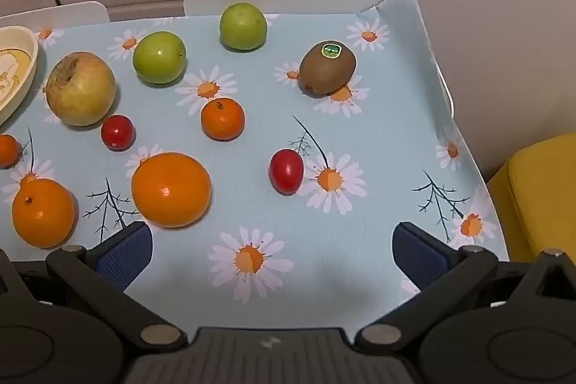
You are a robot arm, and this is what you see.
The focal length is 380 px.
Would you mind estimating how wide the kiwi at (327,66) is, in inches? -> About 2.5 in.
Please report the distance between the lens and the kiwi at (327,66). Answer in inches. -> About 14.0 in.
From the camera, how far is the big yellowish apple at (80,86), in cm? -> About 31.3 cm.
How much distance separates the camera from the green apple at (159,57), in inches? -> About 14.0 in.
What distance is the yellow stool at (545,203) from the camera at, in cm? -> About 63.0 cm.
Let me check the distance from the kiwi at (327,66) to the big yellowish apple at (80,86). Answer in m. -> About 0.233 m.
